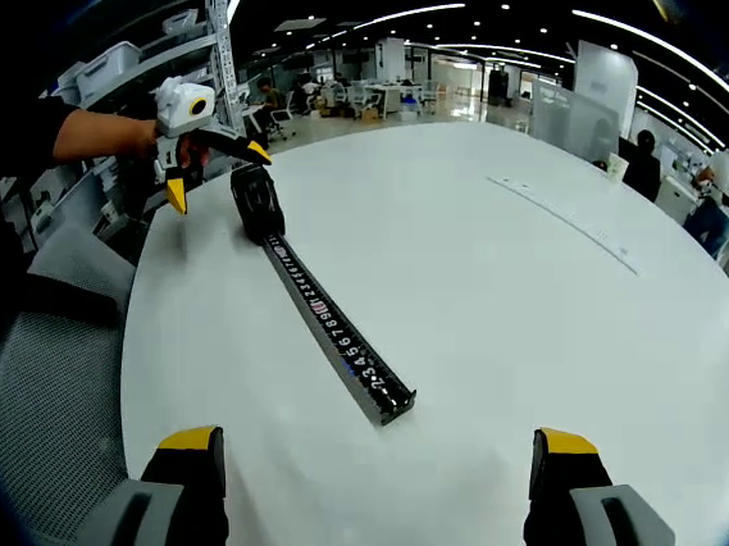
the spot at pixel (296, 460) distance from viewpoint (m) = 0.14
the spot at pixel (320, 86) depth estimate (m) = 4.37
the spot at pixel (428, 68) or the spot at pixel (210, 378) nearer camera = spot at pixel (210, 378)
the spot at pixel (424, 96) range from camera (m) = 4.04
the spot at pixel (270, 326) camera distance (m) = 0.22
distance from camera to the spot at pixel (515, 103) (m) = 3.89
